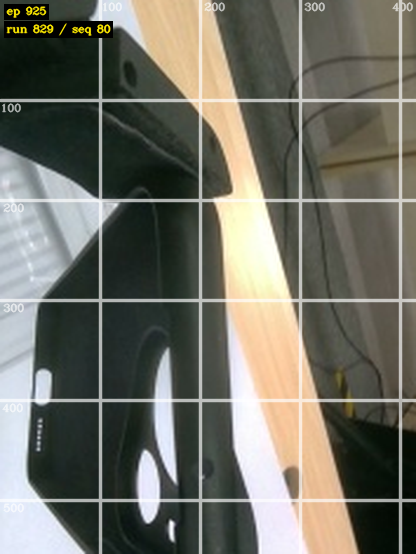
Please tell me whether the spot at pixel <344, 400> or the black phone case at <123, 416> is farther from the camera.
The spot at pixel <344, 400>
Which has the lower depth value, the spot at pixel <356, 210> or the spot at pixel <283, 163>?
The spot at pixel <283, 163>
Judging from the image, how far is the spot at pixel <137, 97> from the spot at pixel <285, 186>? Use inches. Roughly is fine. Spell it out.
Sixty-three inches
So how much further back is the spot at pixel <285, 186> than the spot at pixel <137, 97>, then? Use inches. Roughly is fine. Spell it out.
Sixty-one inches
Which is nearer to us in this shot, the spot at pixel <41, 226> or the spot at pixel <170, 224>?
The spot at pixel <170, 224>
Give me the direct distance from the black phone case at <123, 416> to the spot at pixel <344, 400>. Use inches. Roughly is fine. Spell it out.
Seventy-six inches
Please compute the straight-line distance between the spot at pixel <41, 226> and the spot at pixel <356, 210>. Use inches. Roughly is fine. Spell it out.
Sixty-seven inches
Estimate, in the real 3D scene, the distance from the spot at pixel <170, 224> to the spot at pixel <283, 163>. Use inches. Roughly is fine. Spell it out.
Sixty-two inches
